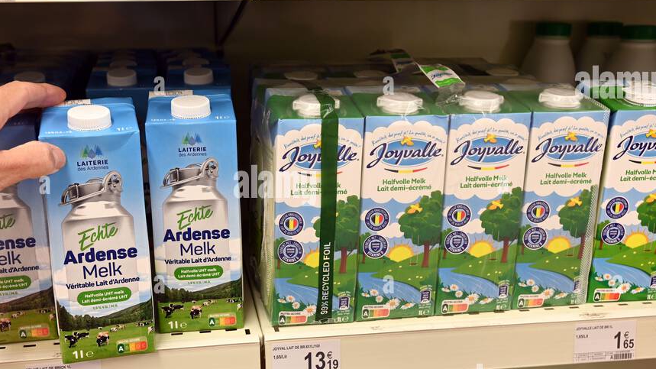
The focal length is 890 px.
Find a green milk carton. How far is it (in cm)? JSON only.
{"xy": [308, 206], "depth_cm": 76.5}
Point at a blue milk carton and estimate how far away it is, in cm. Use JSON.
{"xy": [99, 230], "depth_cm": 72.8}
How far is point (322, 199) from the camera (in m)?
0.764
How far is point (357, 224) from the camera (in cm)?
78.2
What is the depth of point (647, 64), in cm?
102.1
